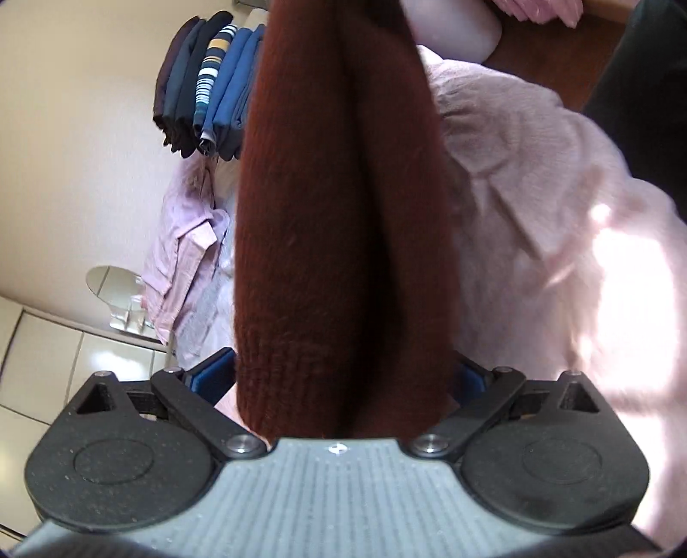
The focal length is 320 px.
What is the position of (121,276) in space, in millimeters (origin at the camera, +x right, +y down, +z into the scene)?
(-1400, 7, 1746)

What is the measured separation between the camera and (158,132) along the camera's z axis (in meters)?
1.248

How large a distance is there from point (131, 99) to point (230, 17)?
33.15 inches

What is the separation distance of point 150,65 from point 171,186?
26.06 inches

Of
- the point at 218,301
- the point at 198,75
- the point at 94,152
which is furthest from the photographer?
the point at 94,152

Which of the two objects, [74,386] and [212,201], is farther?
[74,386]

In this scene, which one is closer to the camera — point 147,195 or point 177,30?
point 177,30

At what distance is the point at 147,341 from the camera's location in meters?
2.097

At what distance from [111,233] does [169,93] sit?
54.19 inches

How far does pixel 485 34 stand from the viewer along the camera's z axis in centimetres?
76.8

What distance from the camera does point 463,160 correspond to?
166mm

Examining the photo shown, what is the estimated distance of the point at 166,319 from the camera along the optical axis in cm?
120.9

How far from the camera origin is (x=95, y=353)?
1857 millimetres

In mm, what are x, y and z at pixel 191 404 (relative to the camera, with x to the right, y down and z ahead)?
(-39, 34, 75)

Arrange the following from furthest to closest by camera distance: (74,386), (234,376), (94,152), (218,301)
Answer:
(74,386)
(94,152)
(218,301)
(234,376)

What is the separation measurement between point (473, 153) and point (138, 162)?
1662 mm

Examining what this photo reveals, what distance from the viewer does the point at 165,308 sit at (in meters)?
1.167

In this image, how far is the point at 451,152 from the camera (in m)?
0.174

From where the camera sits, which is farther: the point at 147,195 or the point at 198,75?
the point at 147,195

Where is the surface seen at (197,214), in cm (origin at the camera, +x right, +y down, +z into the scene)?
(-43.0, -18.7, 91.3)

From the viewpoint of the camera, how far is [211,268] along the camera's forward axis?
3.236 ft

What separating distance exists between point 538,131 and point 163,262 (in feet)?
3.789

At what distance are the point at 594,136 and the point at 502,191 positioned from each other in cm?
7.1
